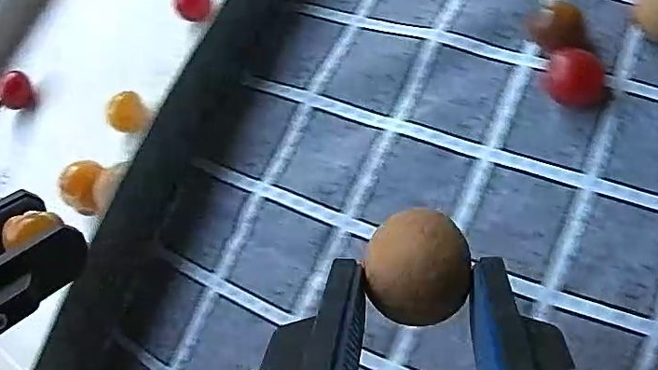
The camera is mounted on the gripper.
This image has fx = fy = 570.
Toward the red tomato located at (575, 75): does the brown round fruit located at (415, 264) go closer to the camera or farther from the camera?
farther
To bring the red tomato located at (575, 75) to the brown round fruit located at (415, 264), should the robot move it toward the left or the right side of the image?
left
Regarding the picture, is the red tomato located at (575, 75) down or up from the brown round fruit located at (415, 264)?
up
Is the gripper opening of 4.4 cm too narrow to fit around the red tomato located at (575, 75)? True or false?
false
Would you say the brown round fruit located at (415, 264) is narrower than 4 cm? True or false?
true
